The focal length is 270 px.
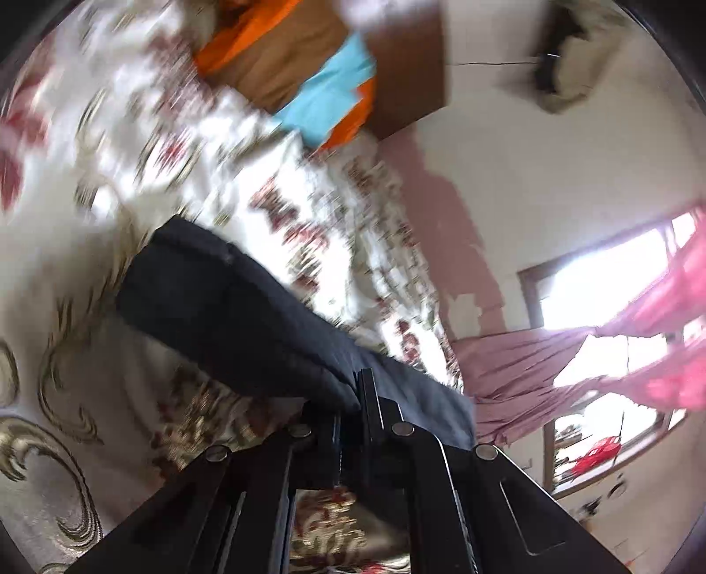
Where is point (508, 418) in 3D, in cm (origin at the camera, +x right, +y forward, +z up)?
(81.1, 112.6, -57.4)

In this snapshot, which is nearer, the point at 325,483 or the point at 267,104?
the point at 325,483

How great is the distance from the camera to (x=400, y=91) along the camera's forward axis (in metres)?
0.717

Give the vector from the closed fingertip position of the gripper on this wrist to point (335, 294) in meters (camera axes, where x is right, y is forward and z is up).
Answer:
(-0.018, 0.217, 0.048)

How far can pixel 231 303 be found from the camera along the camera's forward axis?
3.70 inches

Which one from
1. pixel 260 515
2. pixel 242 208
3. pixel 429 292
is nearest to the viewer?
pixel 260 515

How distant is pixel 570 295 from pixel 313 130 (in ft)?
4.899

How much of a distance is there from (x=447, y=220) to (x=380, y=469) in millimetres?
1286

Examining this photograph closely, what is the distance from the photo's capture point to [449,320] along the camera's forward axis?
1227 mm

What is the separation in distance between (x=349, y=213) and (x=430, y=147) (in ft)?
3.012

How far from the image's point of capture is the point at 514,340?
113.2cm

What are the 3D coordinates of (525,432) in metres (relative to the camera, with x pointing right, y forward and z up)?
(0.946, 1.118, -0.685)

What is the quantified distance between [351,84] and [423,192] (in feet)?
2.728

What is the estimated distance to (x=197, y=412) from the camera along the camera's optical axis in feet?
0.388

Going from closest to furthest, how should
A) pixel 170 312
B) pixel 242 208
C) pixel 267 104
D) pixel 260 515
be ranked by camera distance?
pixel 260 515 < pixel 170 312 < pixel 242 208 < pixel 267 104

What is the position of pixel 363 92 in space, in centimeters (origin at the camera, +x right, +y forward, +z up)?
(3.3, 48.2, 48.6)

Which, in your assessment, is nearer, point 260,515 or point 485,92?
point 260,515

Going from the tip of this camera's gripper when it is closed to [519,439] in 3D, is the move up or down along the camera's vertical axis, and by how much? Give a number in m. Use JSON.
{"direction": "down", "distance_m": 0.734}

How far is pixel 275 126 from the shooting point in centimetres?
32.0

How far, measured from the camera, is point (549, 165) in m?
1.019

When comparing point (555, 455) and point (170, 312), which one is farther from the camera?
point (555, 455)

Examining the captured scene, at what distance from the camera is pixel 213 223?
0.561 feet

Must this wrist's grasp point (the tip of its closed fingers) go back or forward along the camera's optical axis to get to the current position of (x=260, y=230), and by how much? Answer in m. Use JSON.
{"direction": "forward", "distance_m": 0.098}

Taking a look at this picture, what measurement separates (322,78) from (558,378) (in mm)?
1664

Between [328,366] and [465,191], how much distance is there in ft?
4.346

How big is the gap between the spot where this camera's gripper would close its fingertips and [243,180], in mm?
200

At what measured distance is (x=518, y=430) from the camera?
112.0 cm
